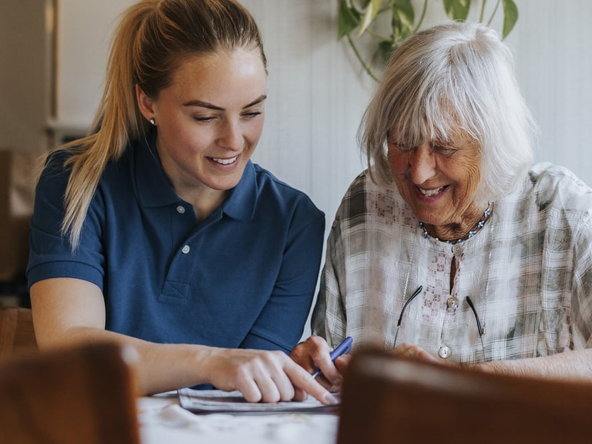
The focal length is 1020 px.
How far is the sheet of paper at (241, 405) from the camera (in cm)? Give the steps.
Edges: (179, 400), (336, 400)
True span ≈ 18.2 cm
Span in pixels = 336 - 179 = 157 px
Distance = focal length * true span / span in pixels = 1020 * 18.2 / 157 = 118.2 cm
